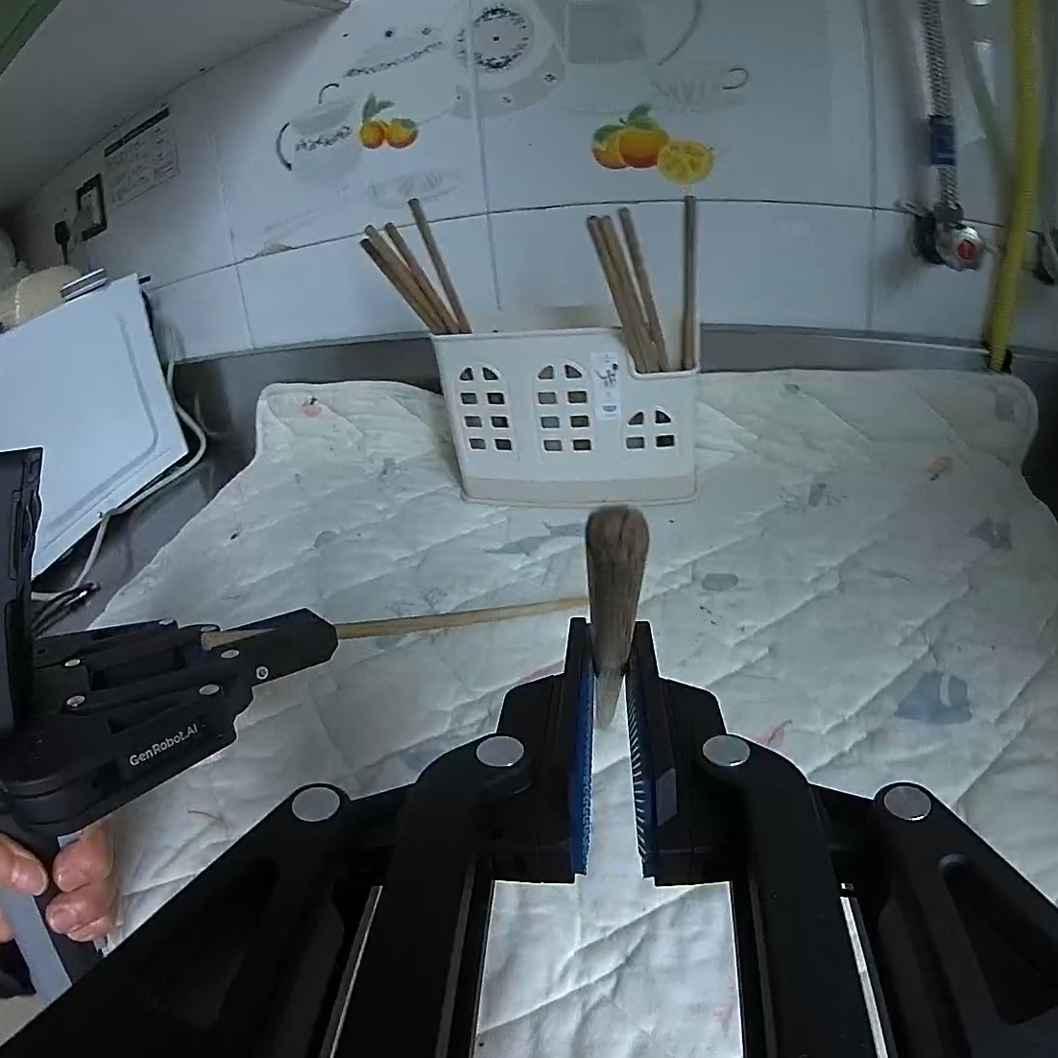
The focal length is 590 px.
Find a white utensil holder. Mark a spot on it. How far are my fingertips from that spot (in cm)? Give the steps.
Where the fingertips would meet: pixel (605, 652), depth: about 12.9 cm
White utensil holder: pixel (552, 415), depth: about 43.0 cm
Forward = object depth - fingertip depth = 43.0 - 12.9 = 30.1 cm
Right of the fingertips: about -3.6 cm
Down from the fingertips: about -9.1 cm
Total distance = sqrt(forward^2 + right^2 + down^2) = sqrt(30.1^2 + (-3.6)^2 + (-9.1)^2) = 31.7 cm
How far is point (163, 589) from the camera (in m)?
0.39
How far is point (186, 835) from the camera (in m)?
0.21
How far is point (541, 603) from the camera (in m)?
0.37
